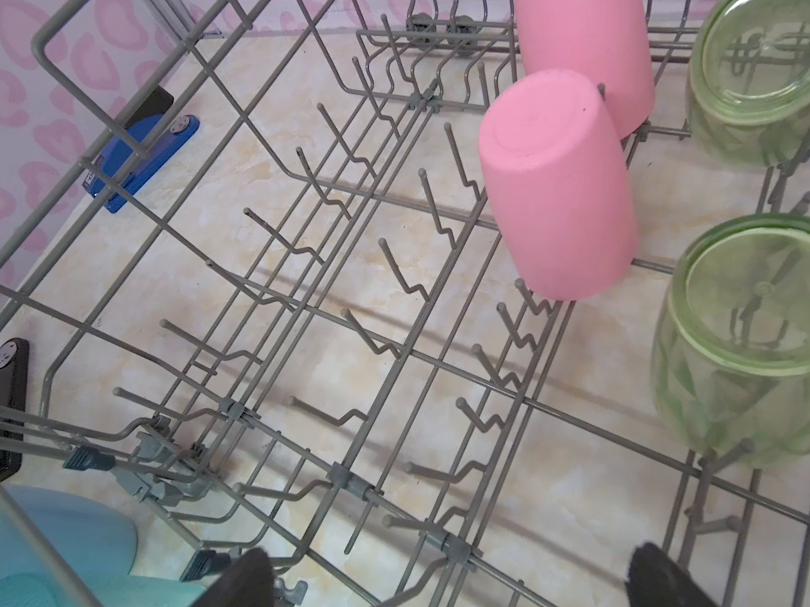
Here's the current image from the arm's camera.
Q: Moving the light-blue mug toward the pink cup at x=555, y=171: is that a move to the left or to the right in this view?
A: right
Q: When the light-blue mug is the comparison point, does the pink cup sit closer to the camera or farther from it?
A: closer
Q: To get the pink cup onto the light-blue mug, is the required image direction down or up?
A: down
